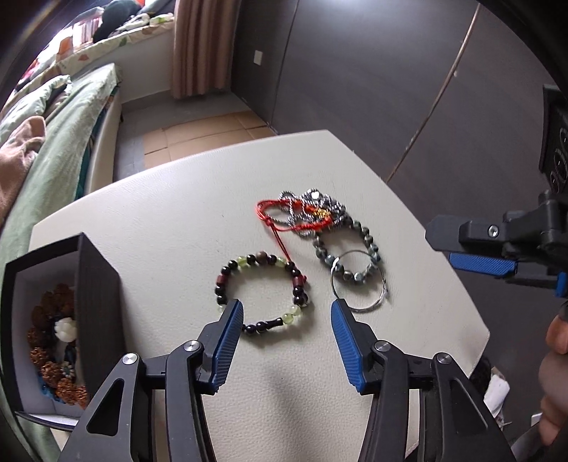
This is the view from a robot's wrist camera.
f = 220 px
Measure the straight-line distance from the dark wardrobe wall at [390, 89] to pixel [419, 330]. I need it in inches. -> It's about 24.8 inches.
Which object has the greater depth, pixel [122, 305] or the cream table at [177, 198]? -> The cream table at [177, 198], by depth.
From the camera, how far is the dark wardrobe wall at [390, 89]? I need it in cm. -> Approximately 45.0 centimetres.
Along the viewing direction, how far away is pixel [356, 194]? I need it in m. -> About 0.229 metres from the camera.
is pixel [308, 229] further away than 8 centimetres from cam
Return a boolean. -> True
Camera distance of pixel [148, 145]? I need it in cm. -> Looks like 87.7 centimetres.
